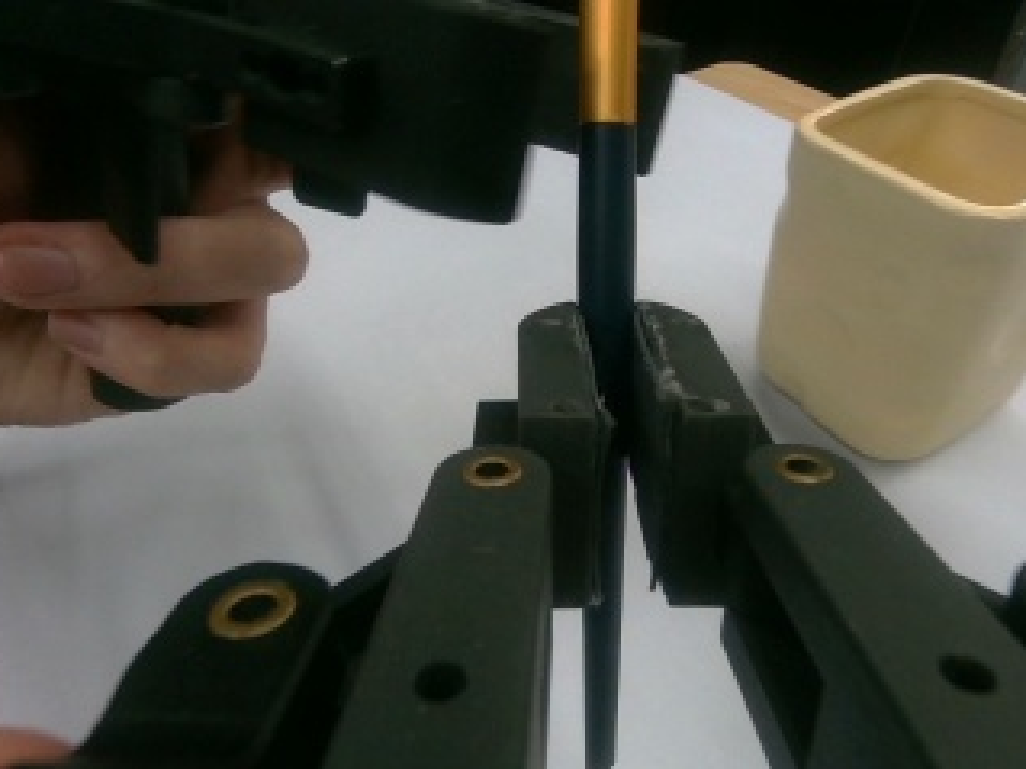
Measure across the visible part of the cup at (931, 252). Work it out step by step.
True span ≈ 13.6 cm
Endpoints: (866, 450), (988, 84)
Span in pixels = √((988 − 866)² + (450 − 84)²) = 386 px
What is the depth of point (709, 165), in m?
0.444
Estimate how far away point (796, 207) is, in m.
0.238
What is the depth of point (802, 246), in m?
0.241
